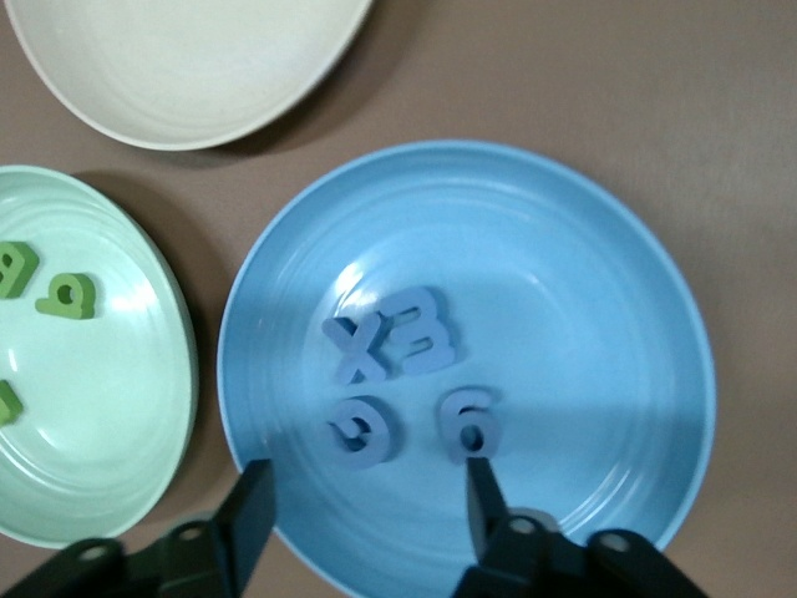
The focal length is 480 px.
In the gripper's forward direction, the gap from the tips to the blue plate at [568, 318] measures 35mm.
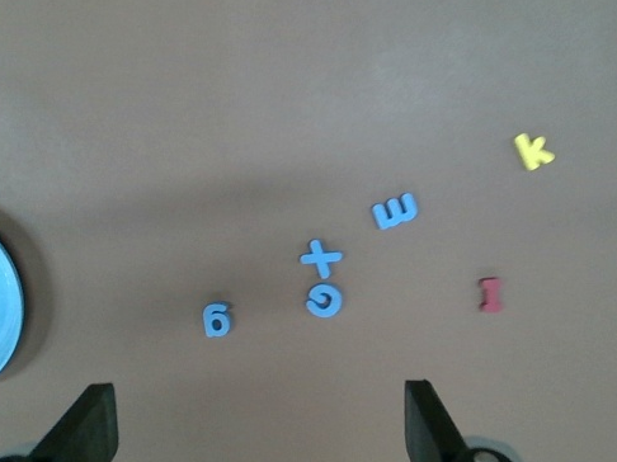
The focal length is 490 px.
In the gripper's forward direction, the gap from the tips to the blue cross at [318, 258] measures 289mm.
